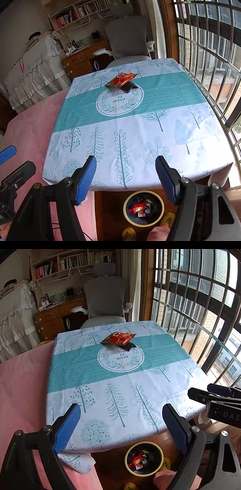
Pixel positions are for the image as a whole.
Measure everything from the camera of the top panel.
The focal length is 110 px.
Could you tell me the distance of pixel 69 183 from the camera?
6.8 centimetres

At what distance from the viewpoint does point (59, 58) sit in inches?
52.02

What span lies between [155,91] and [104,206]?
36.87 inches

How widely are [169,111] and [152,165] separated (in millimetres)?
188

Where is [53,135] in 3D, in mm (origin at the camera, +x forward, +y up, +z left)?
(445, -62, 306)

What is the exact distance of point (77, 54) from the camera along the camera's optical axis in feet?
4.011

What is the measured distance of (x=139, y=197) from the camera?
0.622 m

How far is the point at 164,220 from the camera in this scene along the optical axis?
53.7 centimetres

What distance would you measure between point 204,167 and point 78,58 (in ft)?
5.289

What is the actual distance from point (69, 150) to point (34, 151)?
1.712ft

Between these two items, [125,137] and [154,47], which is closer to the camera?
[125,137]

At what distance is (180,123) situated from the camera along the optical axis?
31.3 cm

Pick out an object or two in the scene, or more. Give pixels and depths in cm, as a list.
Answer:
- packet (130, 87): 45.3 cm
- wrapper (122, 79): 48.3 cm

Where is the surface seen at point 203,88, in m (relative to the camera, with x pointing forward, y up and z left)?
(0.787, 0.305, -0.732)

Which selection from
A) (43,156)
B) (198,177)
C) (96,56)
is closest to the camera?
(198,177)

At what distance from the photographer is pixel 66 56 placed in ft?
4.150

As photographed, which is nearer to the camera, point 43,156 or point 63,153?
point 63,153

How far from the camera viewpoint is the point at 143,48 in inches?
40.77
